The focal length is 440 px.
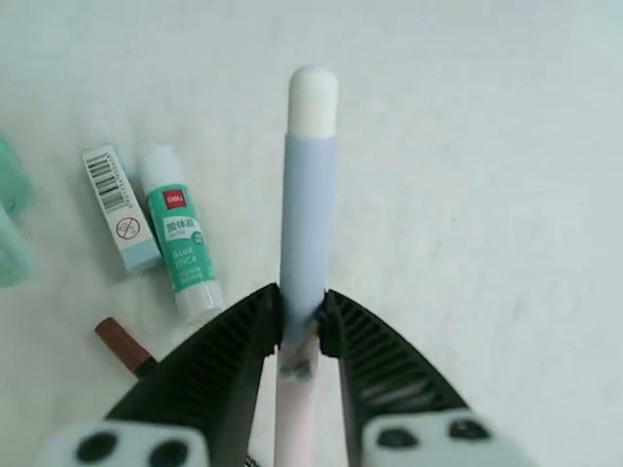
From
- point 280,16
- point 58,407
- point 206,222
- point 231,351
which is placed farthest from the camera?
point 280,16

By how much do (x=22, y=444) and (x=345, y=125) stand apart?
21.1cm

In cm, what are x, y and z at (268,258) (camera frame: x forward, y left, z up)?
(21.7, 2.6, -1.2)

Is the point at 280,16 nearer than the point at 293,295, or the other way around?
the point at 293,295

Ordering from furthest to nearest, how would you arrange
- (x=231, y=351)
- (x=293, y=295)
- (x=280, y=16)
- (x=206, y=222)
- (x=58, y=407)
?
(x=280, y=16) > (x=206, y=222) > (x=58, y=407) > (x=293, y=295) > (x=231, y=351)

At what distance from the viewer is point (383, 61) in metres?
0.27

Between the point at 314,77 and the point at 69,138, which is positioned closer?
the point at 314,77

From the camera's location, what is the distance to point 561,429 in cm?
21.6

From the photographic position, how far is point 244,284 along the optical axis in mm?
210

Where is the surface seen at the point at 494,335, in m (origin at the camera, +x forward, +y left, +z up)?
(0.225, -0.089, -0.052)

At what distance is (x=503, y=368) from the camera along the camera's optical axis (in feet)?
0.72

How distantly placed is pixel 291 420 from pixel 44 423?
0.11 meters

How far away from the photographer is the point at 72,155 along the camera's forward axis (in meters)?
0.22

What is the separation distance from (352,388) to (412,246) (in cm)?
15.1

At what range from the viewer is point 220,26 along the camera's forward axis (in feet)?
0.83

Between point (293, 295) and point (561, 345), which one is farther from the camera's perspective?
point (561, 345)

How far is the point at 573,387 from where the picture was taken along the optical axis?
22.4cm

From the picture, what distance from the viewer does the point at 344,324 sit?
0.11m

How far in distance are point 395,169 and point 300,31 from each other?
102 mm

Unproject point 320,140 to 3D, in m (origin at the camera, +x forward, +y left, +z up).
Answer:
(0.104, 0.000, 0.022)

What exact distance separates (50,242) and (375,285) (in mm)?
154

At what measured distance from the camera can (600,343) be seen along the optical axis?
235 millimetres

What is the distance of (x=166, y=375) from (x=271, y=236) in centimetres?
13.3
